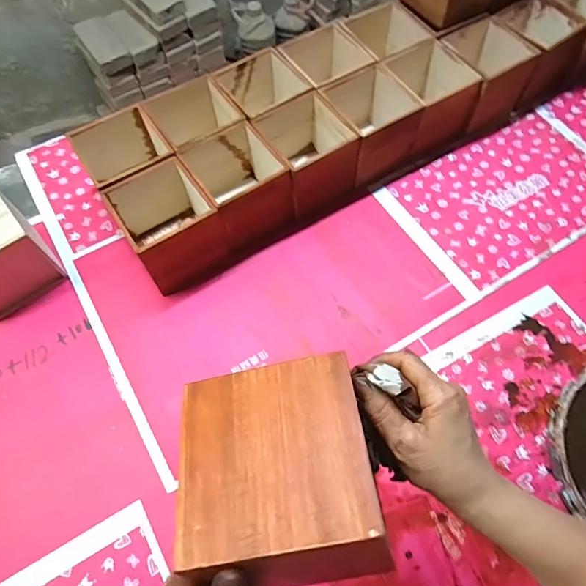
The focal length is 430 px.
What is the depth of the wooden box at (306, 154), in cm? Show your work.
Edges: (289, 101), (338, 199)
True span ≈ 18.6 cm
Span in the image = √((338 - 289)² + (199 - 101)²) = 110 px
Distance = focal length × true span / span in the image = 430 × 18.6 / 110 = 72.7 cm
